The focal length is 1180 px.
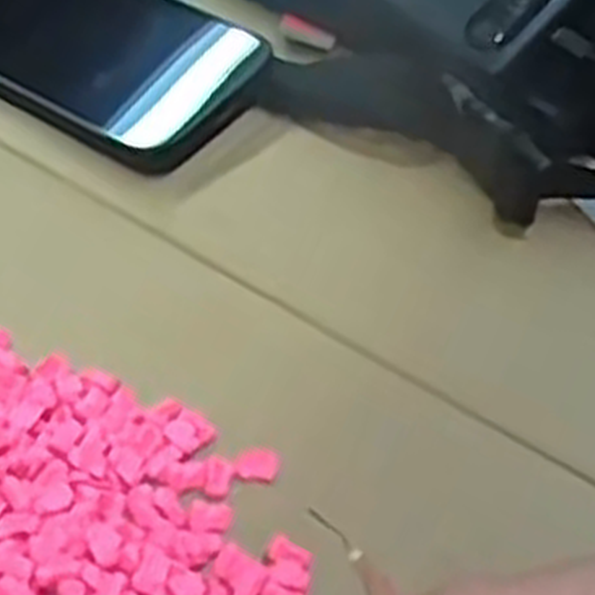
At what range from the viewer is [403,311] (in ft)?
1.299

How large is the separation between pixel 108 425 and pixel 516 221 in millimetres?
171

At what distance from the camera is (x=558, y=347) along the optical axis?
0.393m

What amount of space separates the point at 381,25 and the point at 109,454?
23.1 cm

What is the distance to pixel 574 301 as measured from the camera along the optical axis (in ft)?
1.334

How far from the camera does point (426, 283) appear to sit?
1.329ft

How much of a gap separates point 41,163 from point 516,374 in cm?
18.8

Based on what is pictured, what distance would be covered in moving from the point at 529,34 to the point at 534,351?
5.80 inches

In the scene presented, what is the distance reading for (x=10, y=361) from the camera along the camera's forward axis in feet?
1.187

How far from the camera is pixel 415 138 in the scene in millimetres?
454

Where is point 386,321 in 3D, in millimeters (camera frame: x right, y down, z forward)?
(29, 7, 393)

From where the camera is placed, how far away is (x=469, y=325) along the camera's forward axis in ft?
1.296

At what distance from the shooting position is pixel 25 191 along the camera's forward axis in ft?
1.412

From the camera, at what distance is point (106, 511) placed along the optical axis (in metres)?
0.329

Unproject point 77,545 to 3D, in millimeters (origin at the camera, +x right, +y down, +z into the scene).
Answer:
(-57, 63, 313)

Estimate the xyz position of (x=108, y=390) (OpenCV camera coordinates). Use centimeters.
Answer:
(-5.7, 2.7, 35.8)
